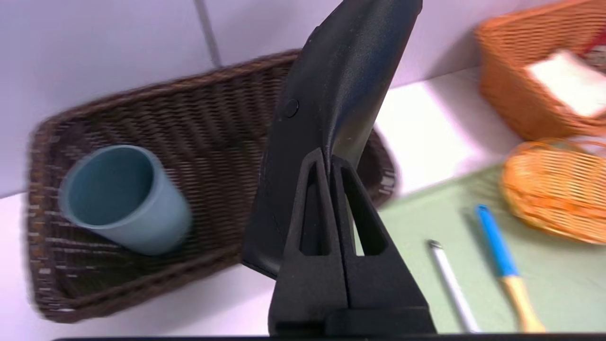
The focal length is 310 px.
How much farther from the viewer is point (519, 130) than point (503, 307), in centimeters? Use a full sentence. The distance from the camera to point (519, 130) exceeds that to point (503, 307) by 10.8 centimeters.
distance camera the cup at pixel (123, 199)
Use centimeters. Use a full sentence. Seen from the camera, the cup at pixel (123, 199) lies at a depth of 28.5 centimeters.
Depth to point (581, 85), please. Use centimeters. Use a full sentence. Point (581, 85) lies at roughly 43.5 centimeters from the camera.
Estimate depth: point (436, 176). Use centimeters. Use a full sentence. Looking through the camera, point (436, 176) is about 37.4 centimeters away.
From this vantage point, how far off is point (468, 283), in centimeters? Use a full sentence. Relative to the camera, point (468, 283) sits at a depth of 30.7 centimeters.
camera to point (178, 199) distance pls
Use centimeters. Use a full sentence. The distance between the lens and point (178, 199) is 28.6 centimeters.
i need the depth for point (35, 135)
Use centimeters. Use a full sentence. From the viewpoint of this photo, point (35, 135) is 27.8 centimeters away.
